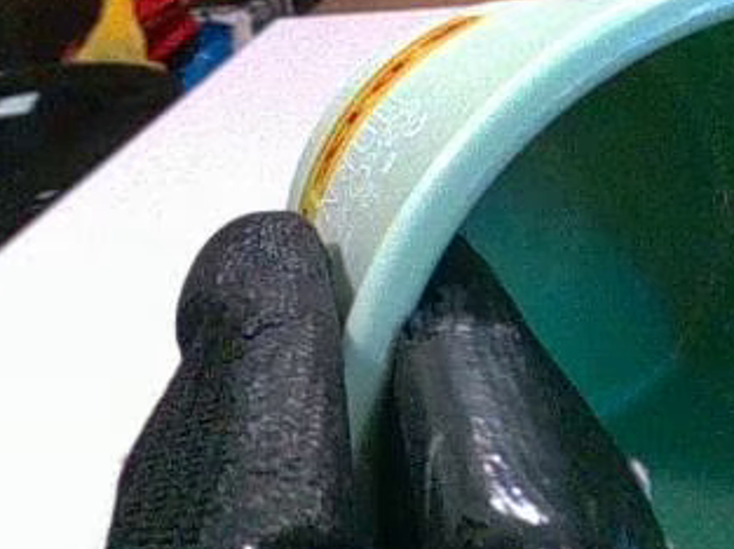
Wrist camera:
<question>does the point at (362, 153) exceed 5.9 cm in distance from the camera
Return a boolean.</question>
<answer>true</answer>
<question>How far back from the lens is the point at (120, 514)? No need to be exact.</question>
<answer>6 cm</answer>
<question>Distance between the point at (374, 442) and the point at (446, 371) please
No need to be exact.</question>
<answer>1 cm</answer>
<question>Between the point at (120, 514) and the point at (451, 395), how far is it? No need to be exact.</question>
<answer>2 cm</answer>
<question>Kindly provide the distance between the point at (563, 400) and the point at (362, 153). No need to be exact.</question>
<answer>4 cm</answer>
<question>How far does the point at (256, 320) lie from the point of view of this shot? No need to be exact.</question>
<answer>7 cm</answer>
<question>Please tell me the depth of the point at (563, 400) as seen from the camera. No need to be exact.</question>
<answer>7 cm</answer>
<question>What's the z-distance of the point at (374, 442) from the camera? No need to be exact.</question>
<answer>7 cm</answer>
